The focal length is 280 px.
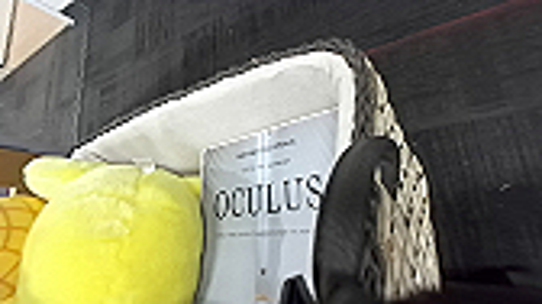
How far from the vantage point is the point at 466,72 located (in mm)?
641

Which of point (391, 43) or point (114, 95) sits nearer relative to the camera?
point (391, 43)

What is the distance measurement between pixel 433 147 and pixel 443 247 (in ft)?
0.730

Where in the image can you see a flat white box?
(266, 211)

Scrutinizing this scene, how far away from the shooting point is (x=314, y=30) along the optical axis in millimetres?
882

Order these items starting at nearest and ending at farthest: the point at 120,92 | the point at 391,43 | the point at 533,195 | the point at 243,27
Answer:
the point at 533,195 → the point at 391,43 → the point at 243,27 → the point at 120,92

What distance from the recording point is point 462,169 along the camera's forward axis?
61.2 centimetres

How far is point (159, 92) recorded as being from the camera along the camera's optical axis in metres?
1.254

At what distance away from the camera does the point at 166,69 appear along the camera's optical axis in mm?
1265

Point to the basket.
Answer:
[395, 202]

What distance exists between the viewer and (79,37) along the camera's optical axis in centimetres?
185.2

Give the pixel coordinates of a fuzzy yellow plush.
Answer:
(114, 234)

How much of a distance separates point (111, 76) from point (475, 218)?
1.670 metres

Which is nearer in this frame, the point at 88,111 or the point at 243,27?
the point at 243,27

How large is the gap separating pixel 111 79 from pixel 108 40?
285 mm

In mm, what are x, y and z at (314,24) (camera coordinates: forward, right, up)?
(886, 162, 410)

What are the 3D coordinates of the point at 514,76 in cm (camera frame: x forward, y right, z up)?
(59.1, 53.2, 16.6)

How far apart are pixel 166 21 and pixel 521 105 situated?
4.454 ft

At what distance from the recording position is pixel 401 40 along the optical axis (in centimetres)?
73.2

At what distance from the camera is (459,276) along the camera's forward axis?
582mm
